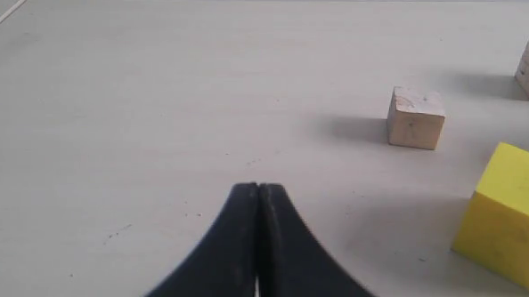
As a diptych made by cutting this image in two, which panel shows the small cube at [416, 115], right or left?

right

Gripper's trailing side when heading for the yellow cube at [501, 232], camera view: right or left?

left

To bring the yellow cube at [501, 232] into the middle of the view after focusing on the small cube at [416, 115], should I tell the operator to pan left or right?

right

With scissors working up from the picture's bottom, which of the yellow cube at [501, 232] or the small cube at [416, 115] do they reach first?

the yellow cube

